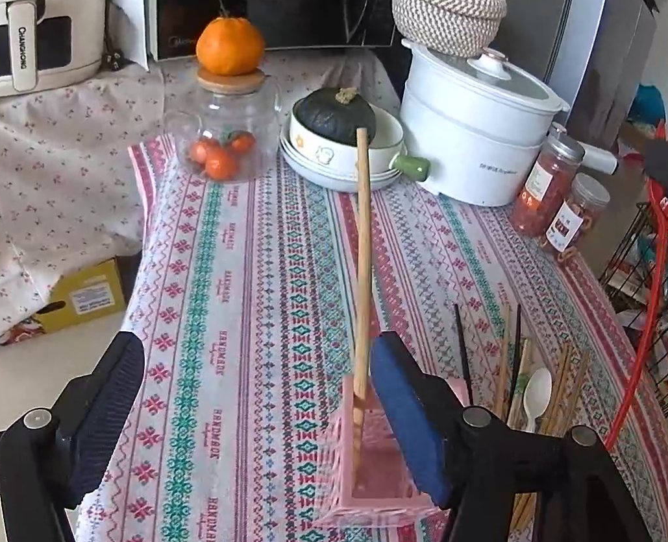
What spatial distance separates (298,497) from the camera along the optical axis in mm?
252

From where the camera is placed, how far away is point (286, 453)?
0.900 ft

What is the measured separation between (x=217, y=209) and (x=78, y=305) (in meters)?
0.367

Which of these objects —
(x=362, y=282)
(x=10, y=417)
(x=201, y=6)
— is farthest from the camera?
(x=10, y=417)

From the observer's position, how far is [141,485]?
22.7 centimetres

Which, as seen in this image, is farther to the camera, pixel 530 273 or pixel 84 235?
pixel 84 235

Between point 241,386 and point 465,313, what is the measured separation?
24.5cm

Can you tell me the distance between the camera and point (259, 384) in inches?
12.21

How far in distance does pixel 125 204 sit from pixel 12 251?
0.215m

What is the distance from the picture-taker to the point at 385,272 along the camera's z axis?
42.9 centimetres

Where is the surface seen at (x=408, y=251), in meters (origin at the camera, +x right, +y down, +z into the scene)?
(0.087, -0.022, 0.460)

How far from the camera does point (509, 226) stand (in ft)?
1.788

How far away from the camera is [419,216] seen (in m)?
0.513

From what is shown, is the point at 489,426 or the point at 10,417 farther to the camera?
the point at 10,417

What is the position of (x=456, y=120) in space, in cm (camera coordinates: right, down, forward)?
(16.2, -18.5, 46.4)

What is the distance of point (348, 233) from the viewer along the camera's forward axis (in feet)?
1.514

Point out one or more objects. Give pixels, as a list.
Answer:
- wooden chopstick (363, 276)
- pink basket (369, 472)

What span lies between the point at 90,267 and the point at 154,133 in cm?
24.5
